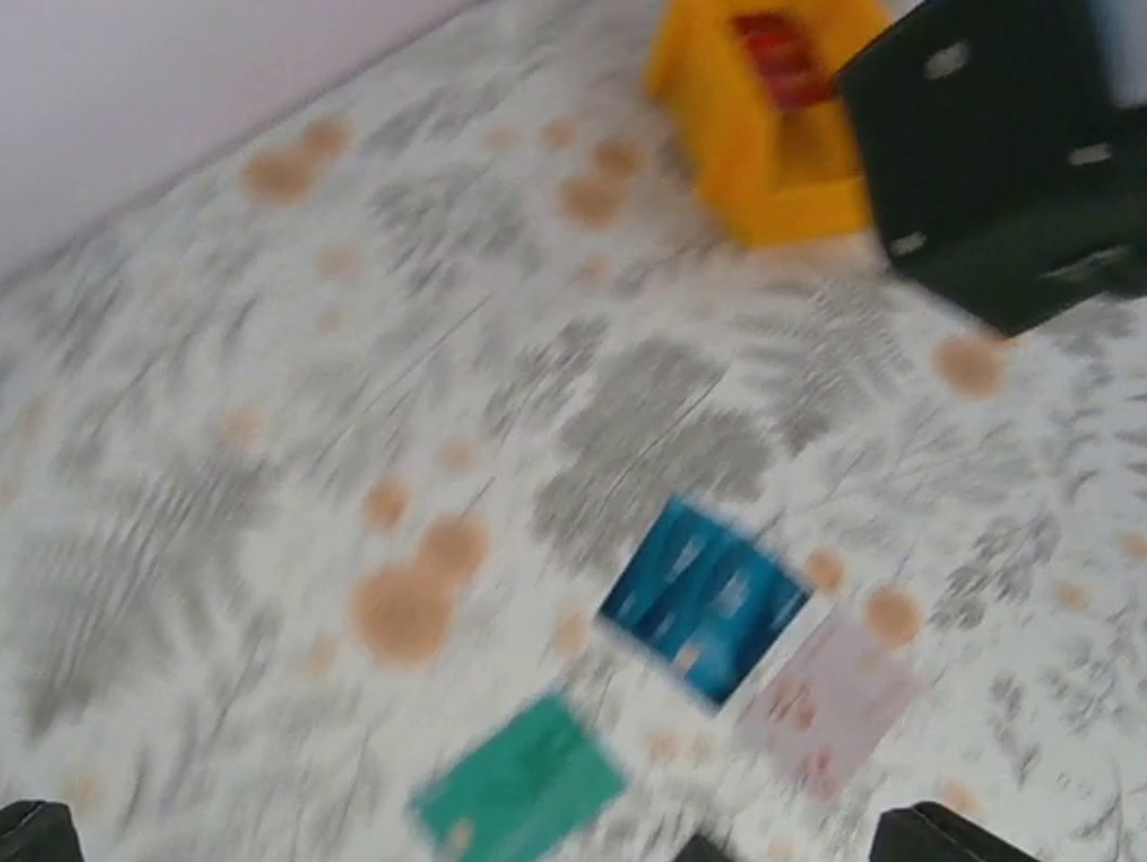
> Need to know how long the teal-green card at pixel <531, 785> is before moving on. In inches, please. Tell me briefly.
Estimated 3.2 inches.
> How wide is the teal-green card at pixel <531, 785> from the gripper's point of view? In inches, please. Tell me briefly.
That'd be about 2.0 inches.
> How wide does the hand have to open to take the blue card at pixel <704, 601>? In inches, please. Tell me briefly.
Something like 3.0 inches.
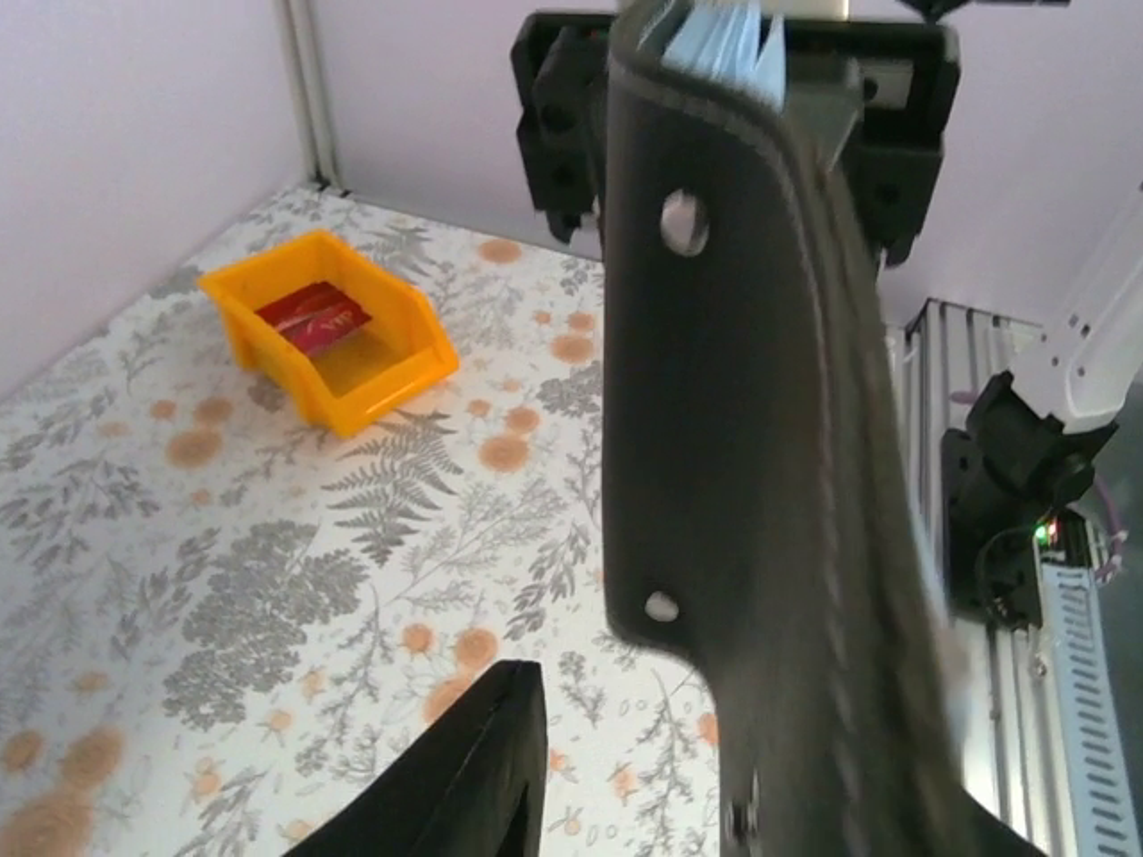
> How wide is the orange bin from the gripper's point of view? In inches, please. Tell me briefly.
That'd be about 6.2 inches.
